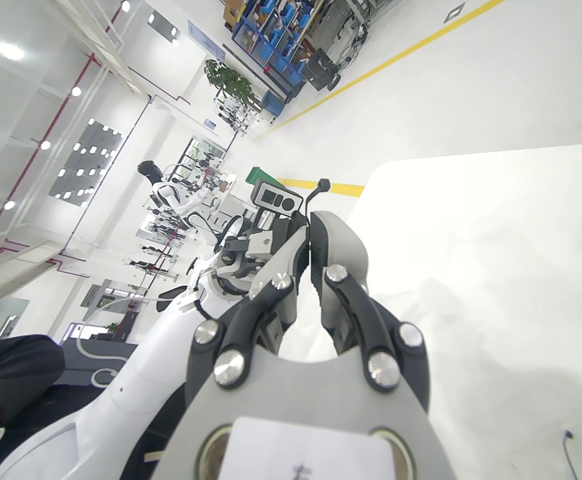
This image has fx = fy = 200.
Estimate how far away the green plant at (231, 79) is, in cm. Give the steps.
Real span ~ 52.8 cm
Endpoints: (224, 91), (236, 71)
Span in pixels = sqrt((236 - 224)**2 + (91 - 71)**2) = 23 px
Distance = focal length * real span / span in pixels = 200 * 52.8 / 23 = 459.1 cm
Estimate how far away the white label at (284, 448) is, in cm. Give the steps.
Real span ~ 3.6 cm
Endpoints: (227, 448), (390, 448)
Span in pixels = 390 - 227 = 163 px
Distance = focal length * real span / span in pixels = 200 * 3.6 / 163 = 4.4 cm
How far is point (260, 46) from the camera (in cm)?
409.2
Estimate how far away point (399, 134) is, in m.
1.55
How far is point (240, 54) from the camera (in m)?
4.26
